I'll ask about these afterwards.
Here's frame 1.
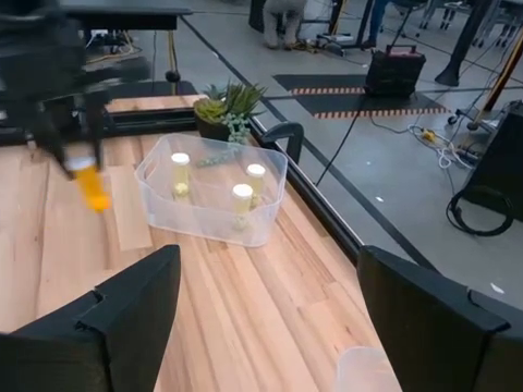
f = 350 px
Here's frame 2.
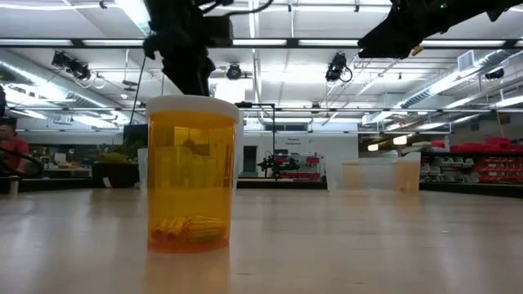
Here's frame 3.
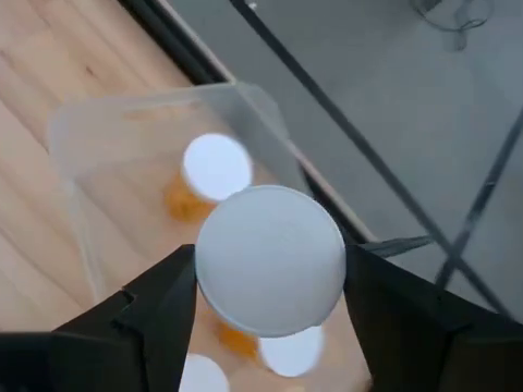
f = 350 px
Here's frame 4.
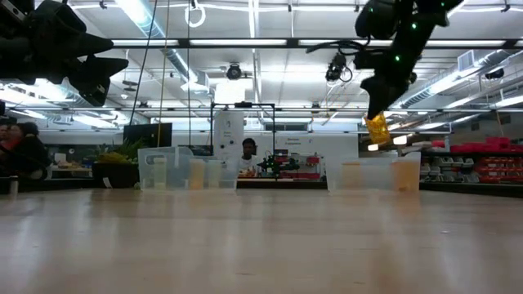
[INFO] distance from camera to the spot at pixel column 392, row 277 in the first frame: 0.088 m
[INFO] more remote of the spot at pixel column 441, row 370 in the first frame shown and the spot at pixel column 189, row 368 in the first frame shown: The spot at pixel column 189, row 368 in the first frame shown
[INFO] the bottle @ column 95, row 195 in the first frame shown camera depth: 0.365 m
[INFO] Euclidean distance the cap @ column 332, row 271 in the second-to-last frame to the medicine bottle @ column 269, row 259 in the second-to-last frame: 0.018 m
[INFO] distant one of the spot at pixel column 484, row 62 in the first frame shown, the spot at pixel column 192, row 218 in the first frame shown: The spot at pixel column 484, row 62 in the first frame shown
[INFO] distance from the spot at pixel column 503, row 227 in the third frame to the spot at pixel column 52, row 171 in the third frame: 2.258 m
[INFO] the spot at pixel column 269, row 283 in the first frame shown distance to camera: 0.442 m
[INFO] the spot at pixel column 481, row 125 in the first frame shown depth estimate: 2.731 m
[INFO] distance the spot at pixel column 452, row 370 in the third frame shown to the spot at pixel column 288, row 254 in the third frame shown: 0.050 m
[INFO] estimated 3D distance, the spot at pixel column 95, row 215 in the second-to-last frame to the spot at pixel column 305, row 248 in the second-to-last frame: 0.192 m
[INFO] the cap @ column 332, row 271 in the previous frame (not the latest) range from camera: 0.102 m
